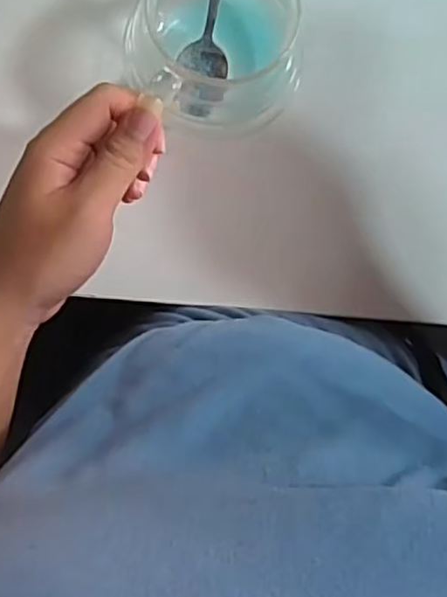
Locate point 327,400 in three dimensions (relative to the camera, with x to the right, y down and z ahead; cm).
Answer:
(4.8, 4.4, 32.0)

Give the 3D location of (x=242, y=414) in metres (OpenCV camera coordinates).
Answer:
(0.009, 0.049, 0.310)

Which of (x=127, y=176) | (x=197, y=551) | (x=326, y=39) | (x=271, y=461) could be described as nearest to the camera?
(x=197, y=551)

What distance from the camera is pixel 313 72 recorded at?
419mm

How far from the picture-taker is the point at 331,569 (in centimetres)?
22.7

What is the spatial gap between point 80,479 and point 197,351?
93mm

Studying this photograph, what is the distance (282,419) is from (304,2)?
266 mm

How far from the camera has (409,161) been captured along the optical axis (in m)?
0.435

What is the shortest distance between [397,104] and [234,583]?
0.314 metres

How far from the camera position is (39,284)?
0.315 metres

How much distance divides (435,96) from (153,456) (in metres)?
0.293

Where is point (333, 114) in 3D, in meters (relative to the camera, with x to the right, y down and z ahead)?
(0.072, -0.122, 0.426)

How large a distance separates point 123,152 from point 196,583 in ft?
0.598

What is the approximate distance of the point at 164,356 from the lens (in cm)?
35.6

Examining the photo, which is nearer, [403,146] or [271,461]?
[271,461]

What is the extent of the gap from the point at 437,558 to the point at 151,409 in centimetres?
13.8

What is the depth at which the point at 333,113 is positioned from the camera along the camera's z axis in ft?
1.395

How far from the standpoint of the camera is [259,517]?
0.814 ft

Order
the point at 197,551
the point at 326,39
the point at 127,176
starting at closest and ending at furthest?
the point at 197,551 < the point at 127,176 < the point at 326,39

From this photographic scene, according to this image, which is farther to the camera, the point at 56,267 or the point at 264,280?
the point at 264,280

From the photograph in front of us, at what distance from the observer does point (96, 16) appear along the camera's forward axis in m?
0.420

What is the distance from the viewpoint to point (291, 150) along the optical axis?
1.412ft

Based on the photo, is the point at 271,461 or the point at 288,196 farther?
the point at 288,196
